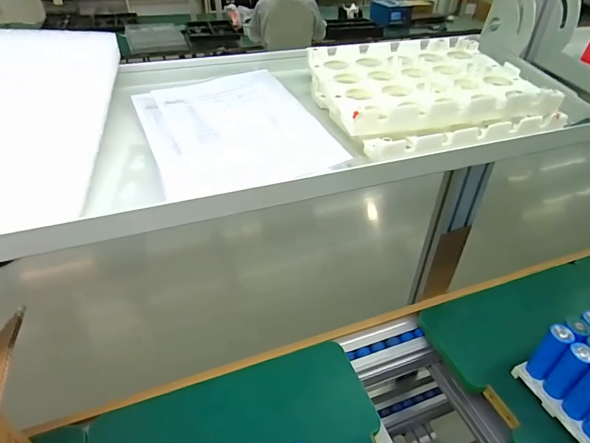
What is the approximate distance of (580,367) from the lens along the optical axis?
0.674 m

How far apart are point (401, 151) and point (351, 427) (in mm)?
568

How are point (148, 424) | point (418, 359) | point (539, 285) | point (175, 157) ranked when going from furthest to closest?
point (418, 359) > point (539, 285) > point (148, 424) > point (175, 157)

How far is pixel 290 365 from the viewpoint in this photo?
2.686 feet

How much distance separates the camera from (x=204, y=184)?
378 millimetres

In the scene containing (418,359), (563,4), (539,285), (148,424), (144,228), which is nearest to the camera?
(144,228)

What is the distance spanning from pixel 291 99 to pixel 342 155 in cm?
11.5

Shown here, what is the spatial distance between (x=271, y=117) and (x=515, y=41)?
0.397 metres

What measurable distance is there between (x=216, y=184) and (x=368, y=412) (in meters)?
0.571

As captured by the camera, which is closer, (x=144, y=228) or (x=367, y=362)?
(x=144, y=228)

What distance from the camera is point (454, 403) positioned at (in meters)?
0.927

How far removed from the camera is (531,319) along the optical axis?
818 mm

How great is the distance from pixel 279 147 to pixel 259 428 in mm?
584

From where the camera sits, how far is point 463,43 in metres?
0.531

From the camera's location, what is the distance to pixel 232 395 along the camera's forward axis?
0.784 metres

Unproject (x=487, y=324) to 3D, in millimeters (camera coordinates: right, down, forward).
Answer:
(425, 228, 864)

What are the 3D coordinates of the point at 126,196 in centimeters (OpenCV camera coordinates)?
(-14.9, -2.2, 35.6)

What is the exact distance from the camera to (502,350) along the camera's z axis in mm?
826

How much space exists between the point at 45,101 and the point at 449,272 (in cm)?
85.5

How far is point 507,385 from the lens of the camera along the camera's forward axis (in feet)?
2.592

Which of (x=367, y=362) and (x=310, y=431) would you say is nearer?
(x=310, y=431)

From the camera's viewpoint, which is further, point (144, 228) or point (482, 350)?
point (482, 350)

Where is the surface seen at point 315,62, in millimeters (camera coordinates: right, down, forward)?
(26, -195, 490)
